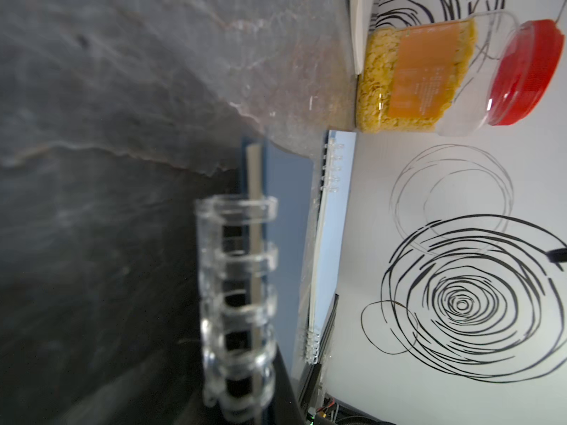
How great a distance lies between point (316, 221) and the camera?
0.24 metres

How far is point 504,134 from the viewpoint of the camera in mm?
452

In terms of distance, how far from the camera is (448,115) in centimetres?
34.2

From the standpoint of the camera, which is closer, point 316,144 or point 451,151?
point 316,144

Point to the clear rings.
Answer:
(237, 294)

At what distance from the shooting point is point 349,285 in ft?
1.89

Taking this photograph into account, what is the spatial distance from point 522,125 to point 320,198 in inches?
17.06

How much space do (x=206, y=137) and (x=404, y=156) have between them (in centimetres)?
51.3

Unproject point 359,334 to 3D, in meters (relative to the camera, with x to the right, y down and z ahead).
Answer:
(0.178, 0.274, 0.585)

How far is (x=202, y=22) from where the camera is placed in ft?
0.21

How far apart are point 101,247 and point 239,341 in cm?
4.2

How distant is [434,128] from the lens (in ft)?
1.21

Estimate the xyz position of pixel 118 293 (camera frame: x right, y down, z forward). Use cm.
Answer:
(-3.8, 1.8, 5.2)

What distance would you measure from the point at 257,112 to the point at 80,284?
0.08 m

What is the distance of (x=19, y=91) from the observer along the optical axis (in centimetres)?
3.3

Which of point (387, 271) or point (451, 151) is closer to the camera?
point (451, 151)

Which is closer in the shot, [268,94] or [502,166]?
[268,94]

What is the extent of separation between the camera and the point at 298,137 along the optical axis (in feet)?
0.51
